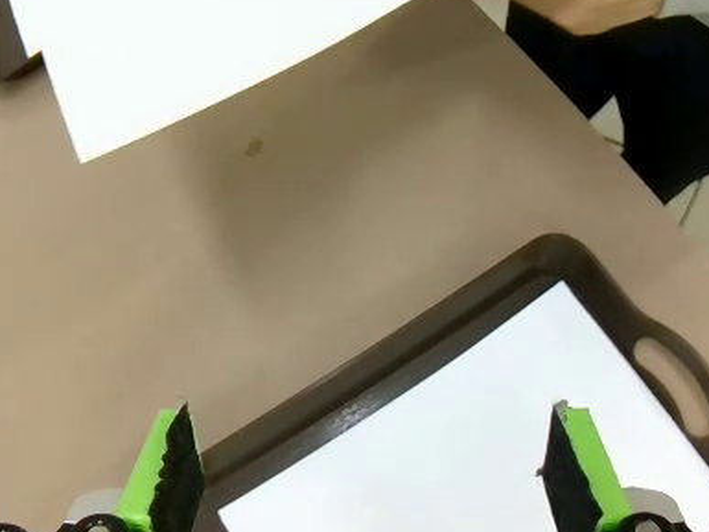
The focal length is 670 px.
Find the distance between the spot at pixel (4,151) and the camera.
approximately 0.585 meters
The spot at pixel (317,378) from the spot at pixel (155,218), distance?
approximately 0.194 meters
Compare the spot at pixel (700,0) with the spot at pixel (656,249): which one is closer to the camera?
the spot at pixel (700,0)
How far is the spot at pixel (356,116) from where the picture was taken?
approximately 0.542 meters
